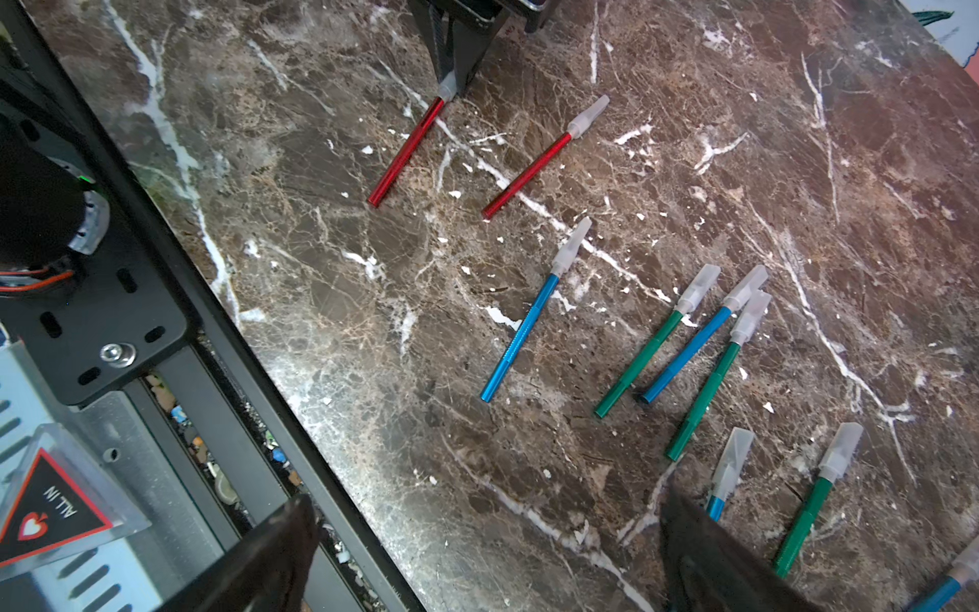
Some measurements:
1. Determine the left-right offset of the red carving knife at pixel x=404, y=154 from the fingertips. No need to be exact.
About 6 centimeters left, I think.
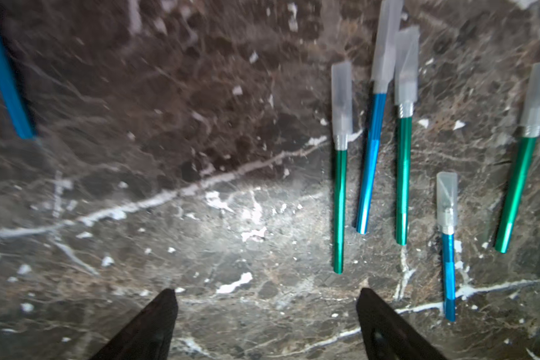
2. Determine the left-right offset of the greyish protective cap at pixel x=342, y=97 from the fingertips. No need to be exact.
About 5 centimeters right, I think.
